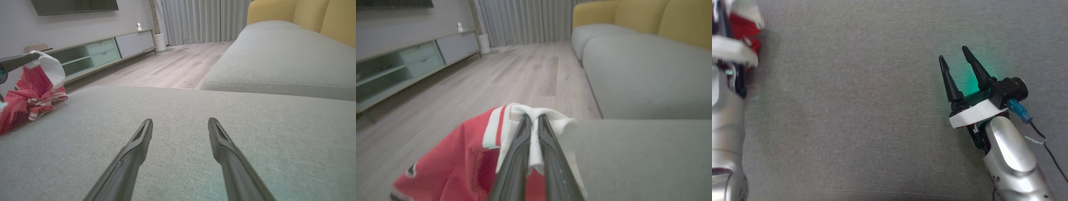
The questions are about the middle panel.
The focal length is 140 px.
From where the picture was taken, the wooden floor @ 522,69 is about 6 ft away.
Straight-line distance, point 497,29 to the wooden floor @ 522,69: 7 ft.
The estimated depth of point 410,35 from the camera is 5 ft.
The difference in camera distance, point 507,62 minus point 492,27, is -4 ft.
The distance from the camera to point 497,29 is 11 ft.
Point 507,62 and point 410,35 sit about 4 ft from each other.
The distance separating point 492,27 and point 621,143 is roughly 12 ft.
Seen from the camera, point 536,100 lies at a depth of 4 ft.
